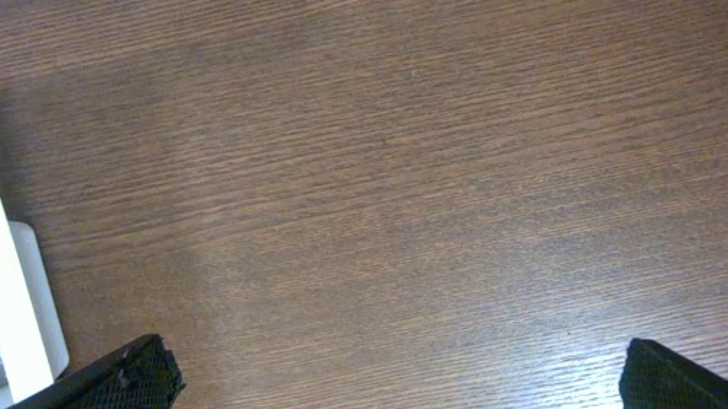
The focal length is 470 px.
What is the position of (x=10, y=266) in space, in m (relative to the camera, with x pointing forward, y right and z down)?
(0.243, -0.173, 0.030)

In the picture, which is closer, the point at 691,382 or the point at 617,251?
the point at 691,382

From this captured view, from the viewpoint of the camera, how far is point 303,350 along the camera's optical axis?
0.26 m

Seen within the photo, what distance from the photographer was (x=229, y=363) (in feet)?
0.88

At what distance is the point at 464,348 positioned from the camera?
0.25m

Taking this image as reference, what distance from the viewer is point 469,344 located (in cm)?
25.1

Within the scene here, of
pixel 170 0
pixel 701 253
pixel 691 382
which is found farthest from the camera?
pixel 170 0

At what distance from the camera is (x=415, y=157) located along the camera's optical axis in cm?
25.2

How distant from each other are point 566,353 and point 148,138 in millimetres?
257

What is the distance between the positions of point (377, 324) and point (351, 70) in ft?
0.46

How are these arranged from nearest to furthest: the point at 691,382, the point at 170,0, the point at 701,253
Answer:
the point at 691,382
the point at 701,253
the point at 170,0

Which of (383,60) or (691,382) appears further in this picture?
(383,60)

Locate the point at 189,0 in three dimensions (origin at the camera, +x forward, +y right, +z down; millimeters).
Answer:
(267, -98, -115)

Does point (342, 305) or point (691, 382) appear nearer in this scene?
point (691, 382)

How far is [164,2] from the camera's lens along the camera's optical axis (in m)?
0.27

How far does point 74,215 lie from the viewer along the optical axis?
0.28 m

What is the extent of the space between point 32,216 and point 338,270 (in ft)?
0.59

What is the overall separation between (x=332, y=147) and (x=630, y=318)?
18.2 centimetres

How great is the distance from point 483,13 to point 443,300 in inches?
6.14

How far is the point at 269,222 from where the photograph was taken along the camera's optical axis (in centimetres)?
26.4

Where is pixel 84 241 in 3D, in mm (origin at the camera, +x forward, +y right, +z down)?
(278, -158, 21)

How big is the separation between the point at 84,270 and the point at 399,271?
17.9cm

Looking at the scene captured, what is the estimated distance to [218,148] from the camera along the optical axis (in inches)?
10.49
